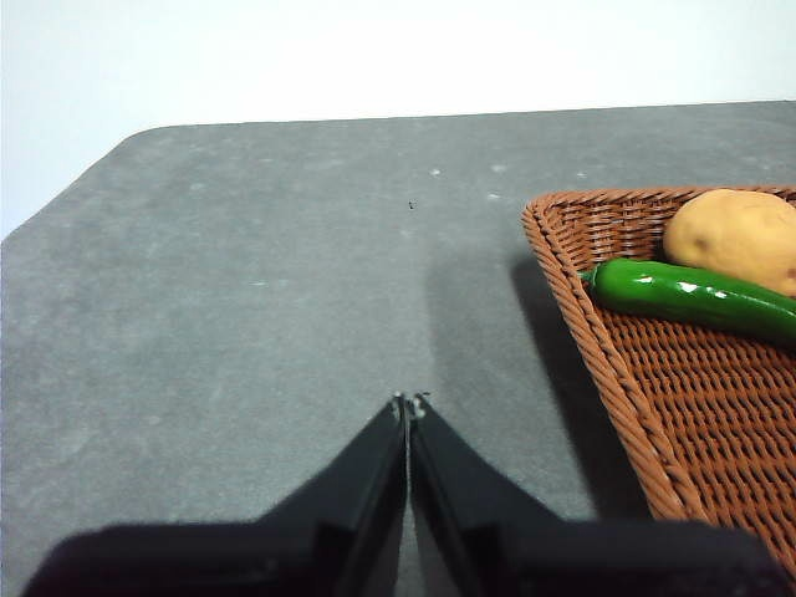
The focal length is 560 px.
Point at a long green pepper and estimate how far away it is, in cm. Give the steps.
Pixel: (651, 289)
Edge pixels: (685, 321), (696, 268)
Size in pixels = √((696 - 685)² + (321 - 268)²) = 54 px
True size ≈ 3.0 cm
Depth = focal length · true size / size in pixels = 560 · 3.0 / 54 = 31.1 cm
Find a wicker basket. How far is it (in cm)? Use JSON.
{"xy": [700, 401], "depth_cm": 28.0}
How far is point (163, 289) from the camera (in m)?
0.402
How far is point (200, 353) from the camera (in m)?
0.342
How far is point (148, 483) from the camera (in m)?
0.264
